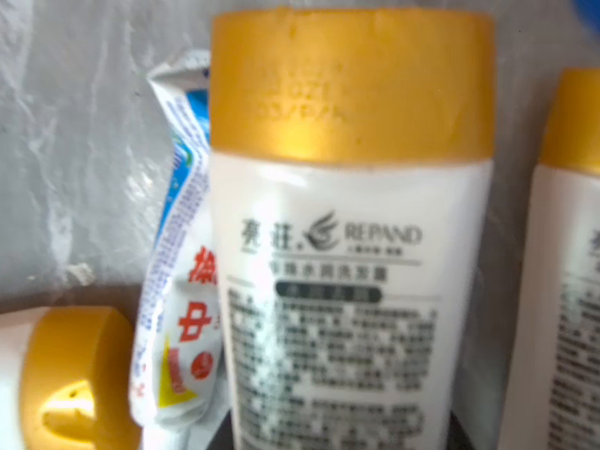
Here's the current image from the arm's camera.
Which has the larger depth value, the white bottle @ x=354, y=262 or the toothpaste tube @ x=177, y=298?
the toothpaste tube

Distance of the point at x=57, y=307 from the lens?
approx. 14.8 cm

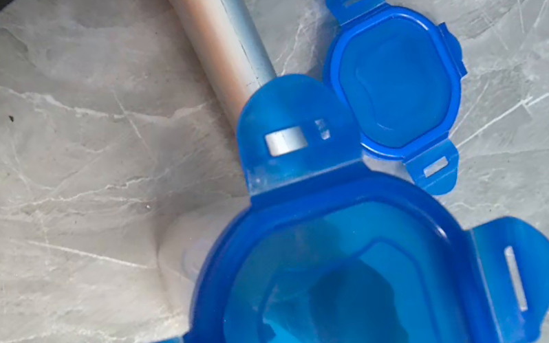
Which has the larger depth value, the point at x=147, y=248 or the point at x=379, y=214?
the point at x=147, y=248

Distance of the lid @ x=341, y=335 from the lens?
approx. 12.2 cm

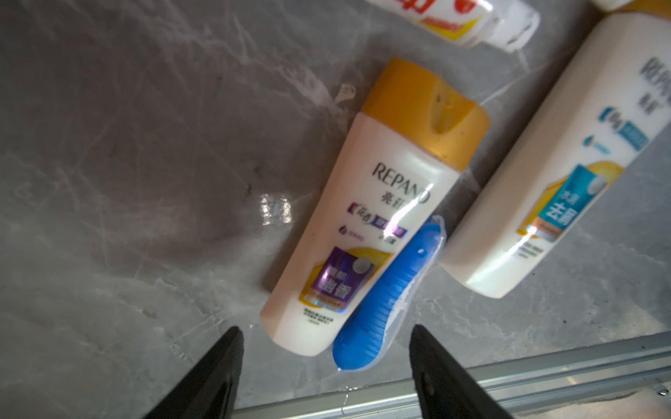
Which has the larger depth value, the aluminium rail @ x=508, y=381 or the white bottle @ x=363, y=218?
the aluminium rail

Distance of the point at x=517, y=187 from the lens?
approx. 9.5 cm

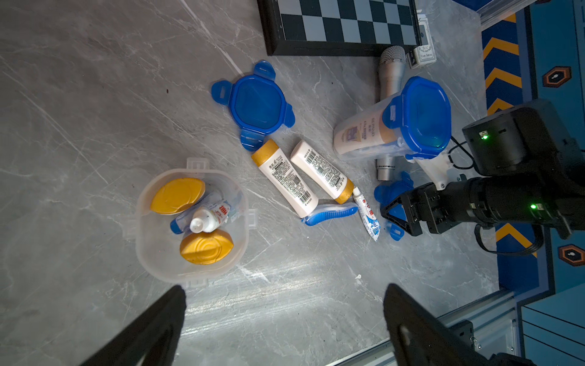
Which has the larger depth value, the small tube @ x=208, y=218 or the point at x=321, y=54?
the point at x=321, y=54

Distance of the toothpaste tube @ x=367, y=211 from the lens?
approx. 36.5 cm

